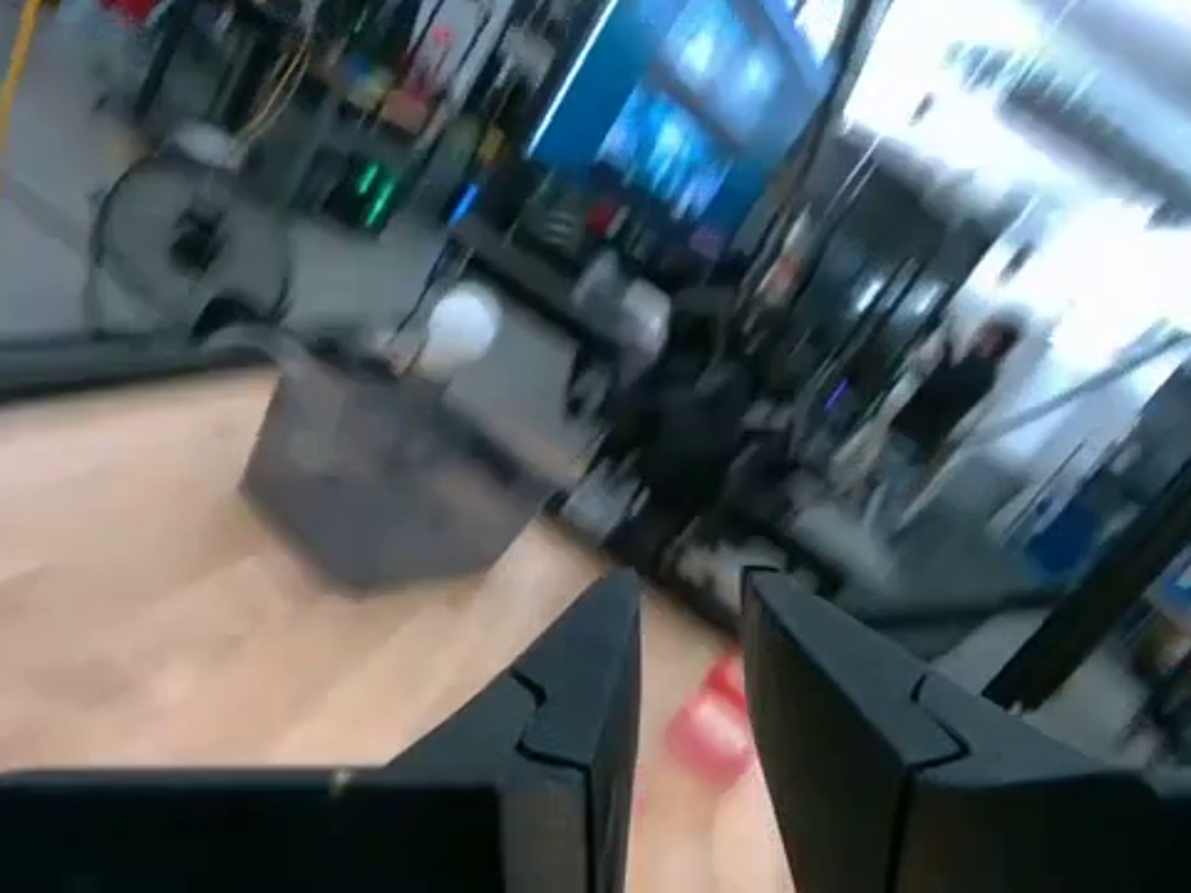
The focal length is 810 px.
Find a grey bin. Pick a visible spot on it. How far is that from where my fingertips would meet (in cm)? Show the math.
Where the fingertips would meet: pixel (686, 595), depth ≈ 11.0 cm
Grey bin: pixel (398, 512), depth ≈ 46.5 cm
Ahead = object depth - fingertip depth = 46.5 - 11.0 = 35.5 cm
Right of the fingertips ≈ -13.3 cm
Down from the fingertips ≈ 1.4 cm
Total distance = √(ahead² + right² + down²) = √(35.5² + (-13.3)² + 1.4²) = 37.9 cm
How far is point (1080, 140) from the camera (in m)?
3.73
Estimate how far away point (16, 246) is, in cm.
247.3
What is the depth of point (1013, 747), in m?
0.06
